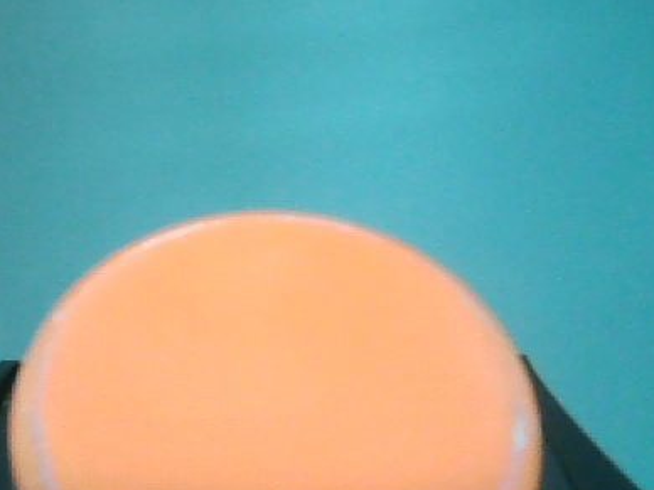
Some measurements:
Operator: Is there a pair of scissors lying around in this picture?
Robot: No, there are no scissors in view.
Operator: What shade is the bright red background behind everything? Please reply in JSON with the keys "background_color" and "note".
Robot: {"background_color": "teal", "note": "The background is teal, not bright red."}
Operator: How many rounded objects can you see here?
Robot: There is one rounded object.
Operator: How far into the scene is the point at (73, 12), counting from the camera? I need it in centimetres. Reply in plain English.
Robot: The range from the camera to the point at (73, 12) is 185 centimeters.
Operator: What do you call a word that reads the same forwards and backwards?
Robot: A palindrome
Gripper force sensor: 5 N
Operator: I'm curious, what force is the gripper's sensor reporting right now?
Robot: 5 N
